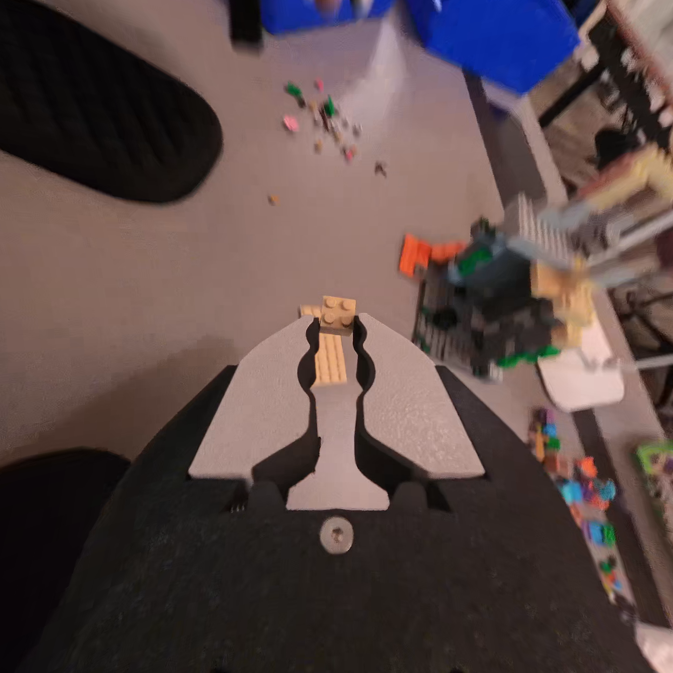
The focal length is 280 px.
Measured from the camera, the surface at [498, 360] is 10.8 inches away.
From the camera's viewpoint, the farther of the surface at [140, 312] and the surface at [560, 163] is the surface at [560, 163].
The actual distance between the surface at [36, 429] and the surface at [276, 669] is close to 7.5 inches.
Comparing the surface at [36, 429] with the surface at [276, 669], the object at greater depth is the surface at [36, 429].
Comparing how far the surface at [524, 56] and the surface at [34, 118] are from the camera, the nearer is the surface at [34, 118].
